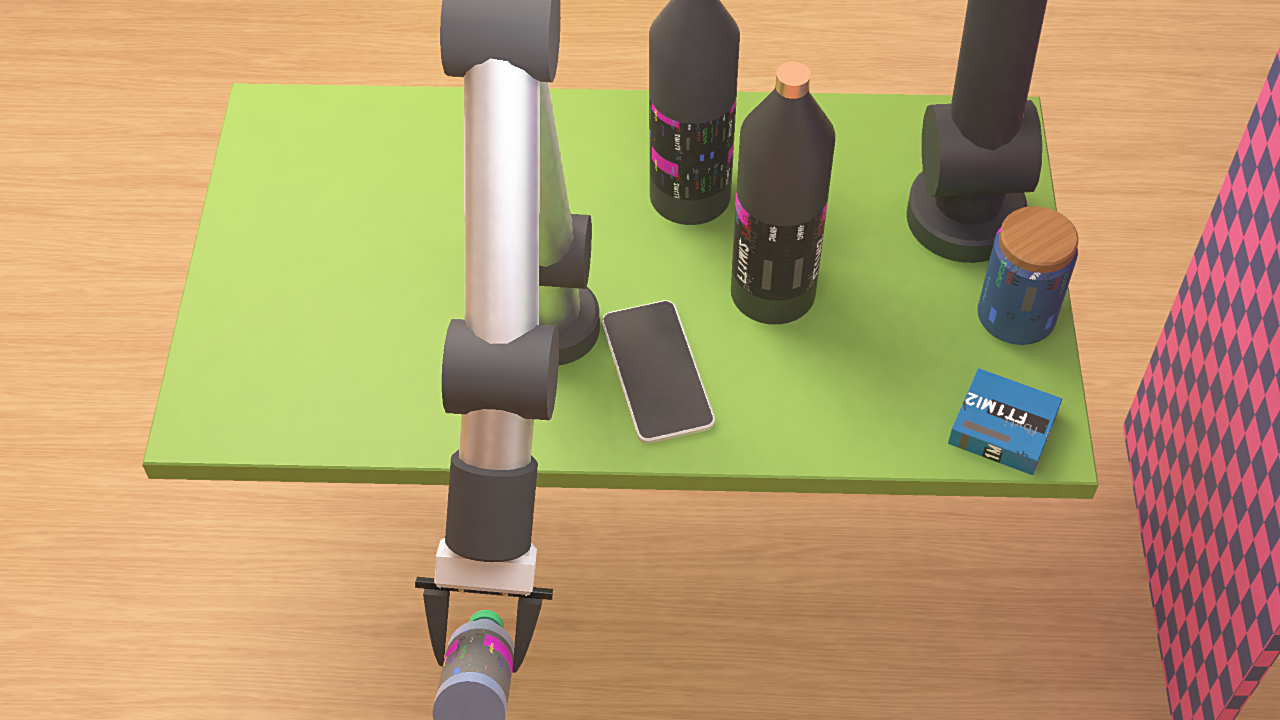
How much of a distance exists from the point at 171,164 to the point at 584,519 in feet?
3.169

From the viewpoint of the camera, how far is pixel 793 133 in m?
1.504

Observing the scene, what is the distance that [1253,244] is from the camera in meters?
1.907

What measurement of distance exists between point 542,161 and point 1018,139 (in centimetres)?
53.3

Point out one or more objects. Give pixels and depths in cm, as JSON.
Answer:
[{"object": "phone", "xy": [657, 372], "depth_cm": 166.5}, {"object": "bottle", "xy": [781, 201], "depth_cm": 155.4}]

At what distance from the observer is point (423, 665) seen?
223.7 centimetres

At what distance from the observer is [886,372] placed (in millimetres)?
1673

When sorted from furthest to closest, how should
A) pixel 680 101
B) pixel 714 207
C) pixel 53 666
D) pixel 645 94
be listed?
pixel 53 666, pixel 645 94, pixel 714 207, pixel 680 101

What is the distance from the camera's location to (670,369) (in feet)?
5.469

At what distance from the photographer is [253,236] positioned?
1781 millimetres

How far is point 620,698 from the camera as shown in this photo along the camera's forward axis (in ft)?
7.244

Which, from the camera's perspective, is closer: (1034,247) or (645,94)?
(1034,247)

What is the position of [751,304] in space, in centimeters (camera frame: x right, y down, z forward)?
(11.2, -5.6, 169.4)

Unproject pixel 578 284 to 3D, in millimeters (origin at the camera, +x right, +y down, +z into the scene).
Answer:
(-58, -71, 1585)

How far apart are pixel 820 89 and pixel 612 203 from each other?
3.730ft

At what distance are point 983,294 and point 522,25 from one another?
673mm

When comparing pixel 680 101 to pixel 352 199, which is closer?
pixel 680 101

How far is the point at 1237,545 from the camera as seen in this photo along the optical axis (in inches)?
76.44
